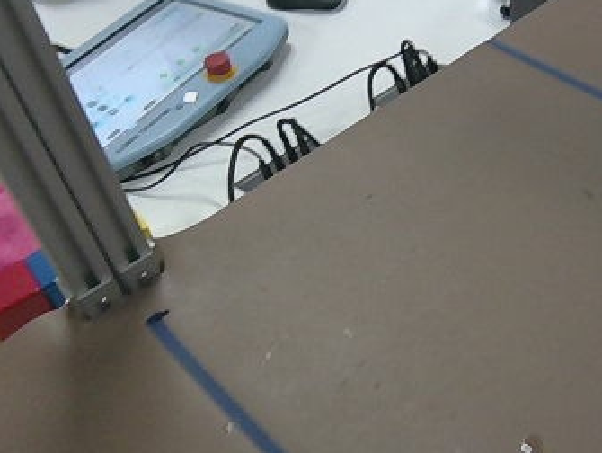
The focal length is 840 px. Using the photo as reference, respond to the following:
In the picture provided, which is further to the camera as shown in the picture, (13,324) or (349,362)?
(13,324)

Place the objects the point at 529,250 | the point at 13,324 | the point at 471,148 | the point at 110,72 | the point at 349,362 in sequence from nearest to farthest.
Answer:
1. the point at 349,362
2. the point at 529,250
3. the point at 471,148
4. the point at 13,324
5. the point at 110,72

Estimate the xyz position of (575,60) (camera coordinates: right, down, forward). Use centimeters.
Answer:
(24.2, -14.7, 71.5)

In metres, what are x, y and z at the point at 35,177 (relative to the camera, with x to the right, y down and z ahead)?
(-0.161, -0.030, 0.528)

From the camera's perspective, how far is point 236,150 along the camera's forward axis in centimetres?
79.0

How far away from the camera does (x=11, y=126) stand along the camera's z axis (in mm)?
500

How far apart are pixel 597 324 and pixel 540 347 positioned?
41mm

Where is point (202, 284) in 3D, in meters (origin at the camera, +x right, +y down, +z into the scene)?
(-0.070, 0.042, 0.611)

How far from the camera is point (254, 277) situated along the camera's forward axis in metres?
0.60

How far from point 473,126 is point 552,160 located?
3.04 inches

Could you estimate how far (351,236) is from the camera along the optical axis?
615 millimetres

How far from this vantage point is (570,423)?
0.47m

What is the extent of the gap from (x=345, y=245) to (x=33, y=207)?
212mm

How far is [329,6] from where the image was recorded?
1045mm

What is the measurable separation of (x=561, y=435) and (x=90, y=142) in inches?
13.17

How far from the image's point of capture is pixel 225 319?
583mm

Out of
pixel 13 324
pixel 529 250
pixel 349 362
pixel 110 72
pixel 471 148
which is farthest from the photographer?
pixel 110 72

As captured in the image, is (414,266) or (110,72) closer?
(414,266)

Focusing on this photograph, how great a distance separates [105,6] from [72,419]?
761mm

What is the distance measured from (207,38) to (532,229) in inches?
21.34

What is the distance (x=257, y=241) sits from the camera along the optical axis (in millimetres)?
631

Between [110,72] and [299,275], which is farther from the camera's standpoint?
[110,72]

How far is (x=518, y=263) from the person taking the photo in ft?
1.85
